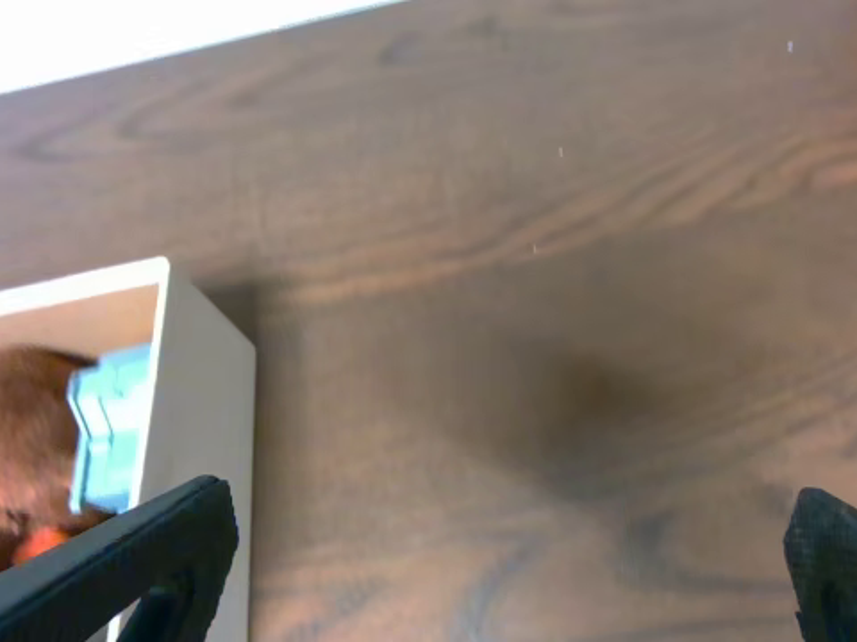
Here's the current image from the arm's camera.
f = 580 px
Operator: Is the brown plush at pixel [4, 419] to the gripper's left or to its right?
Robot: I'd say left.
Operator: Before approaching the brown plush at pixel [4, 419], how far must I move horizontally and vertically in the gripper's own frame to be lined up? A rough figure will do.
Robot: The gripper should go 25 cm left and 9 cm down.
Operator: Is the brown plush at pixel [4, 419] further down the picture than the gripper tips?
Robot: No.
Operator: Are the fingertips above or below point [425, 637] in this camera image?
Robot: In the camera image, the fingertips are above point [425, 637].
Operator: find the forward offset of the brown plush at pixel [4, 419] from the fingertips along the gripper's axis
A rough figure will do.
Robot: About 16 cm.
